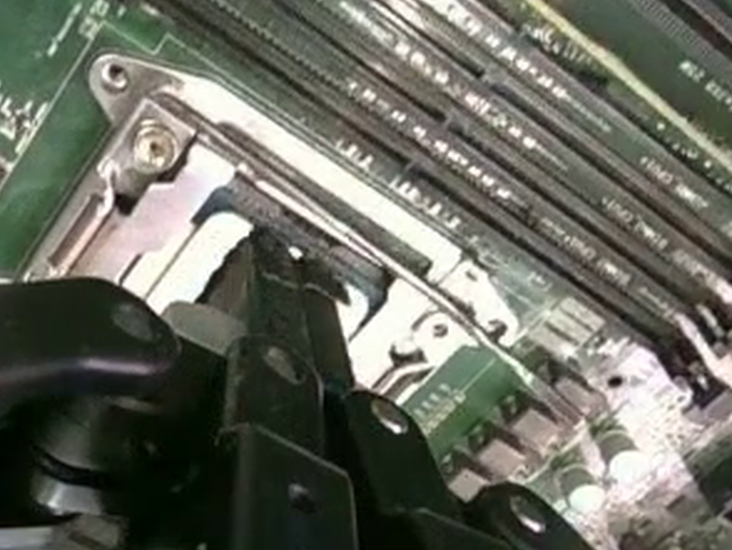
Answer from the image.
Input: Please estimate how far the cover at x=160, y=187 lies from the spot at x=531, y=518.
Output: 97 millimeters
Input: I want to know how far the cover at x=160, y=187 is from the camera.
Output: 183 millimeters
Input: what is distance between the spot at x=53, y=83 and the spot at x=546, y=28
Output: 88 millimeters
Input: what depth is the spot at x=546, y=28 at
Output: 183 millimeters
